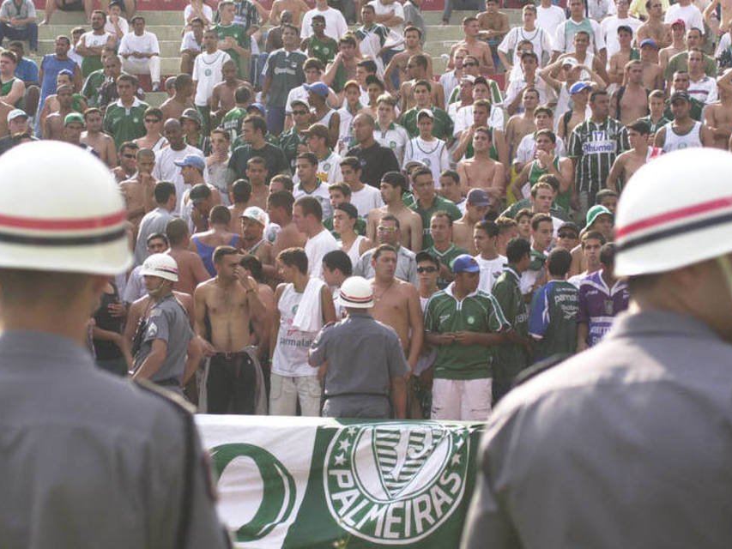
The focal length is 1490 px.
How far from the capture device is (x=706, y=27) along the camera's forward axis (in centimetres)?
1901

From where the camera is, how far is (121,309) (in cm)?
1190

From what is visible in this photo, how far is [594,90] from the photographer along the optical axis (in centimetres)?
1536

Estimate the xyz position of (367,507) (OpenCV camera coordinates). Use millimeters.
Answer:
(11, 1426, 9117)

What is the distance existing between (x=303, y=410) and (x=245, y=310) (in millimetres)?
915

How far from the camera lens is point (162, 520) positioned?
2.54 metres

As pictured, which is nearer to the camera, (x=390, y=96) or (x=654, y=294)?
(x=654, y=294)

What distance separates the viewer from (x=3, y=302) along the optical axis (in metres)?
2.66

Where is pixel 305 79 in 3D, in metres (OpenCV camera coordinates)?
(-0.73, -2.37, 18.08)

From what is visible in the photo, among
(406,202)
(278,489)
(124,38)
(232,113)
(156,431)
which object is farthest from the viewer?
(124,38)

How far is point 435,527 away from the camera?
29.6 feet

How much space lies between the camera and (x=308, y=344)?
11462 millimetres

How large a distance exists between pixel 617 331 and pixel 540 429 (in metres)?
0.24

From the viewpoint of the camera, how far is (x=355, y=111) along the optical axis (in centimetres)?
1647

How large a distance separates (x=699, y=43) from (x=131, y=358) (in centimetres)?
882

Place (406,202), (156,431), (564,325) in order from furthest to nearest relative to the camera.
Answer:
(406,202)
(564,325)
(156,431)

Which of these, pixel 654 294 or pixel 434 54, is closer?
pixel 654 294

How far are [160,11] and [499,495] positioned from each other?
73.5 feet

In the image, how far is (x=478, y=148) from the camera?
48.7ft

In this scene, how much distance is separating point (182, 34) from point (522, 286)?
516 inches

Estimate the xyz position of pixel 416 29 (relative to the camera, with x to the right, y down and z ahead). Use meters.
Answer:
(0.63, -3.04, 18.48)

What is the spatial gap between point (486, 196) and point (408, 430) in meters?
4.23

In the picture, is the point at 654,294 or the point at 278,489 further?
the point at 278,489
